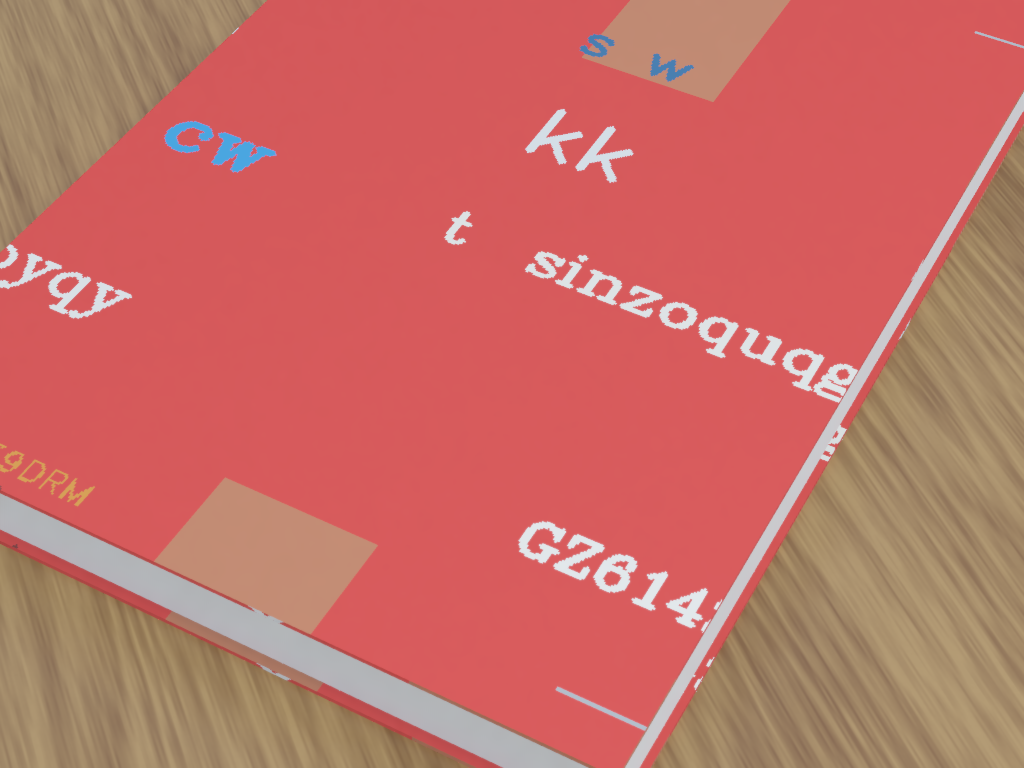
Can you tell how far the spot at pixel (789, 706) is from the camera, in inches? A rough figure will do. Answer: 13 inches
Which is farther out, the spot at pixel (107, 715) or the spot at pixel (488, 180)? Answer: the spot at pixel (488, 180)
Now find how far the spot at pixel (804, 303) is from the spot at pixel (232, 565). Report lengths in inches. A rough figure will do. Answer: 5 inches
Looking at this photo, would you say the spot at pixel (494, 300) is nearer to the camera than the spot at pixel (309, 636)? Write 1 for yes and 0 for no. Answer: 0
